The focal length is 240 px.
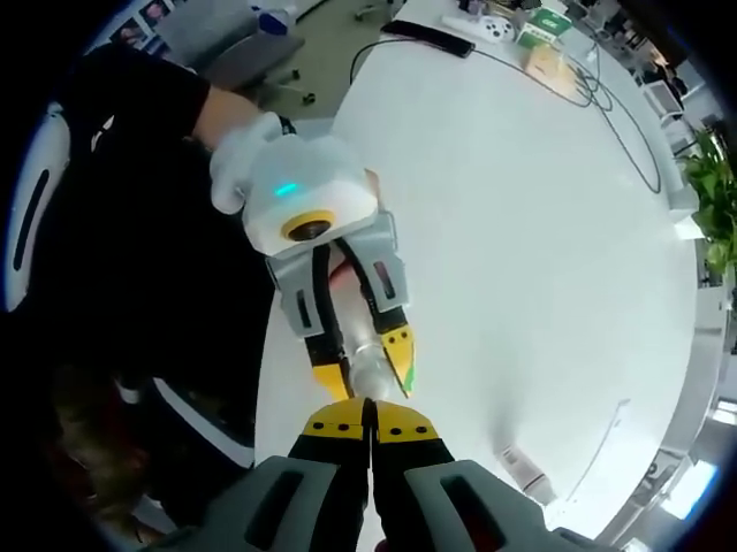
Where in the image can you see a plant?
[714, 197]

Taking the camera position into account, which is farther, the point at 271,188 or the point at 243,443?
the point at 243,443

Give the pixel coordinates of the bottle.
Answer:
(372, 380)

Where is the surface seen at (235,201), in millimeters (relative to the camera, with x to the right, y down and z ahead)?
(-77, -45, 110)

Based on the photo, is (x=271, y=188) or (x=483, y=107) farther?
(x=483, y=107)

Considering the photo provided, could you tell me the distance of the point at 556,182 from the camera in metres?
0.250

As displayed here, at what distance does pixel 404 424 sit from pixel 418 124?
298mm

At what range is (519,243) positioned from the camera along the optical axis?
242 millimetres

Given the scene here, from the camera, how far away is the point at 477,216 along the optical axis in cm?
24.2

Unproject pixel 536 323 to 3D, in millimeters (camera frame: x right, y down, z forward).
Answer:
(181, 45, 238)

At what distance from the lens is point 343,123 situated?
24.3cm

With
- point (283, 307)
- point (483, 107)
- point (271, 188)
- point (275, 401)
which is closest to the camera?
point (271, 188)

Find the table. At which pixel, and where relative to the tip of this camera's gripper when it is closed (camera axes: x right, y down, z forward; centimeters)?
[524, 288], offset (15.1, -5.2, 11.2)

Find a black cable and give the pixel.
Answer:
(627, 127)

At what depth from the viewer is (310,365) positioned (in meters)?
0.227

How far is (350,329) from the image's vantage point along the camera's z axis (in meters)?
0.231

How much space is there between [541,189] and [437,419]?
30.7 cm

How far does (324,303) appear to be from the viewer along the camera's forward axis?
0.166 m

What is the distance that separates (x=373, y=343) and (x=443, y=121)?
0.275 metres

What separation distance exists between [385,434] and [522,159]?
33.4 cm

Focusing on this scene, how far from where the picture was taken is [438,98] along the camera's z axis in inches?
9.86
